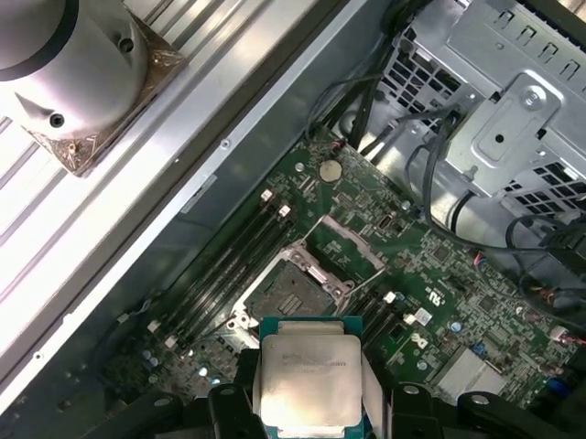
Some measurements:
Measure how far the surface at column 364, row 95 and the cpu cover at column 361, row 246 are from each other.
141 mm
In terms of distance to the camera, which is greater: the surface at column 258, row 43 or the surface at column 394, row 413?
The surface at column 258, row 43
Farther one, the cpu cover at column 361, row 246 or the surface at column 49, row 414?
The cpu cover at column 361, row 246
Can you tell if the surface at column 566, row 58 is closer to the camera than the surface at column 276, row 163?
Yes
